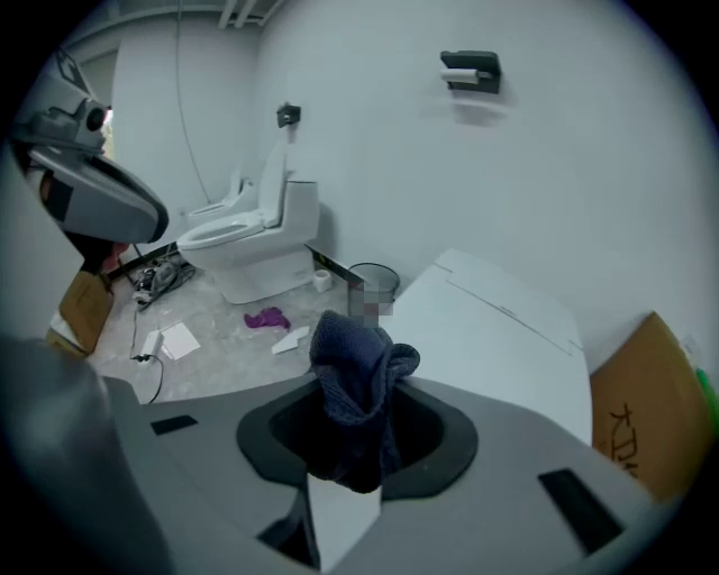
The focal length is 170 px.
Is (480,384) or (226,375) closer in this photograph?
(480,384)

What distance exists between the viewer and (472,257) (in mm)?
412

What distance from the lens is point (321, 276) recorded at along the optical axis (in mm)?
1039

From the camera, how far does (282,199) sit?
27.34 inches

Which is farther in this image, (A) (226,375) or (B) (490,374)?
(A) (226,375)

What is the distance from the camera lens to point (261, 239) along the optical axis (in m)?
0.715

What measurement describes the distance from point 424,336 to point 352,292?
567 mm

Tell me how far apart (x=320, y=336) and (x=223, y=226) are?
944mm

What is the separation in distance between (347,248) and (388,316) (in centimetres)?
81.1

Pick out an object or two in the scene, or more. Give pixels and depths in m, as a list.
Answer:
- cloth [356,383]: 0.085 m

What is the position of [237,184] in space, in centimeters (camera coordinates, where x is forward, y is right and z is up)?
(108.3, -101.8, 86.3)

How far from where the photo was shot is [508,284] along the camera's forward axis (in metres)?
0.329

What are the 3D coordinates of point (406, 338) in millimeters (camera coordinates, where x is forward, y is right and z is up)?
(213, 58, -64)

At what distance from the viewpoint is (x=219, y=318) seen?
2.490 feet

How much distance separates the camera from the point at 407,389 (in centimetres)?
7.6

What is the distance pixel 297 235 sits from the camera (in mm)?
825

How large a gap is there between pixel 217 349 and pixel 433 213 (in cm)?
109.2

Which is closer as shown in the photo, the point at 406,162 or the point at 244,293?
the point at 406,162
